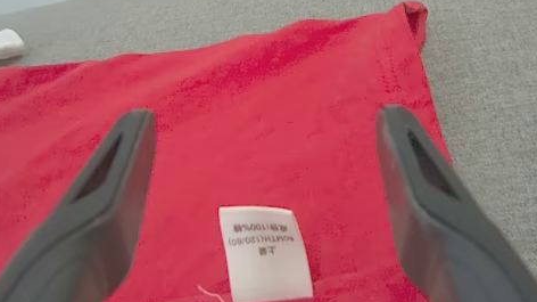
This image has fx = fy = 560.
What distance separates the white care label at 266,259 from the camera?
About 177 mm.

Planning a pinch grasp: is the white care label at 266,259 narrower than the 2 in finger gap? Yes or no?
Yes.

